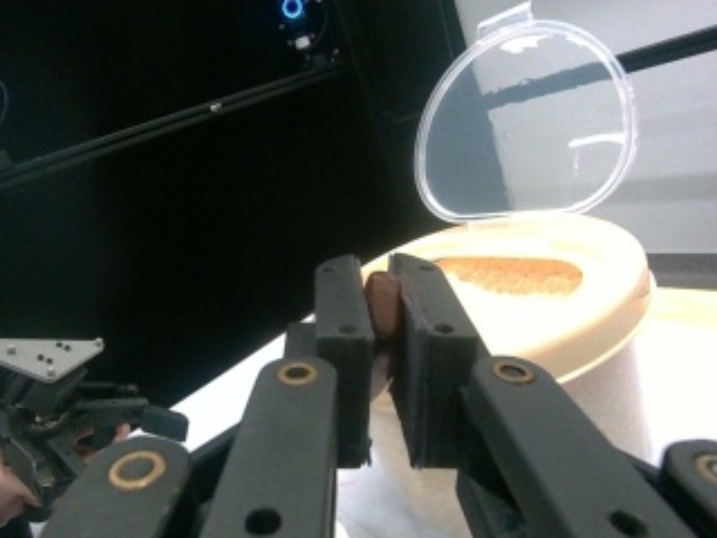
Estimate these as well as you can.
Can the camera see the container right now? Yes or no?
Yes

